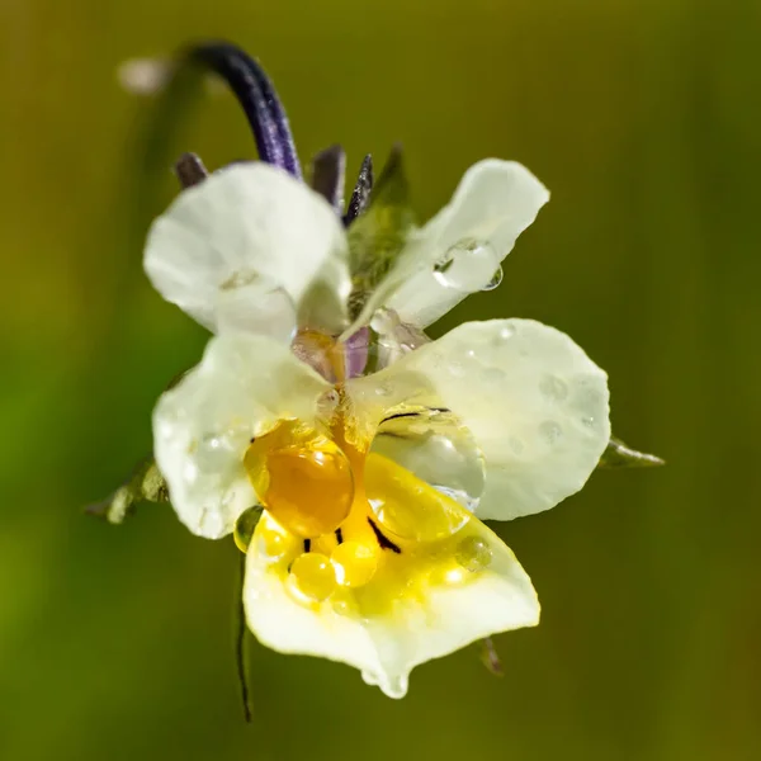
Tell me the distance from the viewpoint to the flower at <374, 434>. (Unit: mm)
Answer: 43 mm
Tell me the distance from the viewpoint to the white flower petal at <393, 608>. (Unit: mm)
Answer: 41 mm
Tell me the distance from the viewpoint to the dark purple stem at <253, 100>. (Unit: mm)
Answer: 50 mm
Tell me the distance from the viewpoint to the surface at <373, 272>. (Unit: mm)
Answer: 40 mm
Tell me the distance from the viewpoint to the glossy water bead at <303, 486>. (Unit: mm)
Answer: 40 mm
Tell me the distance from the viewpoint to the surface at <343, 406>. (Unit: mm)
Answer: 43 mm
